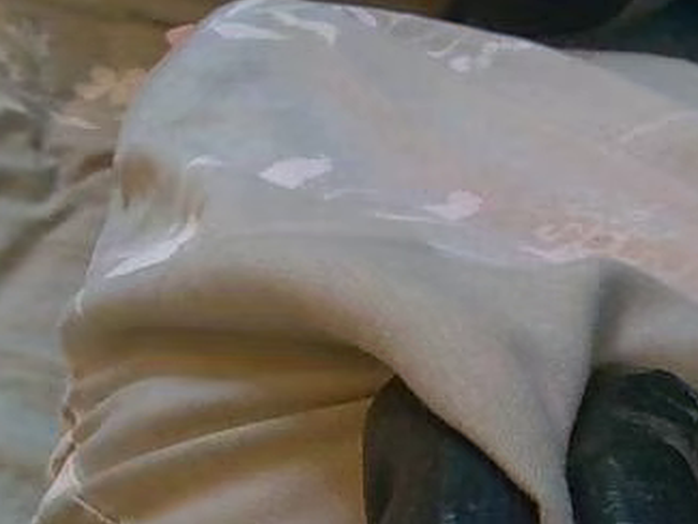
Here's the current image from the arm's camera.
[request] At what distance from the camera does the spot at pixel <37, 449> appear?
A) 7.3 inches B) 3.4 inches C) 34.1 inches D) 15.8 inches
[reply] D
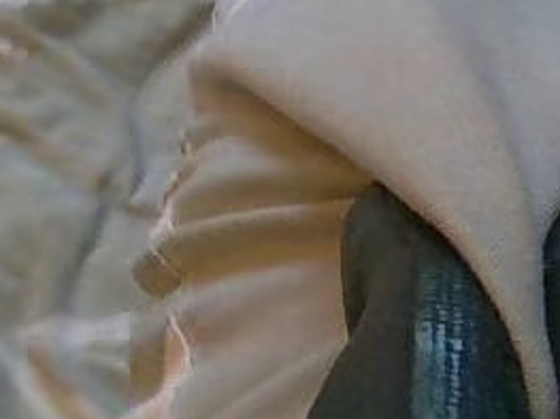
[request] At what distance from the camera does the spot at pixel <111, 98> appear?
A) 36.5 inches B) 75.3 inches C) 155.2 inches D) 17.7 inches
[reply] D
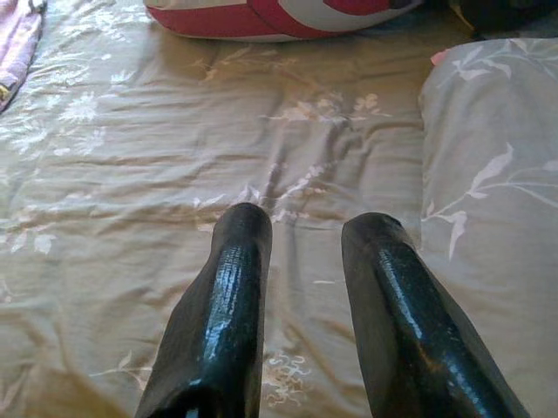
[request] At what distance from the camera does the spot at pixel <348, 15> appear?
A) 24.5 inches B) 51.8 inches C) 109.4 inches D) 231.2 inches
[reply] A
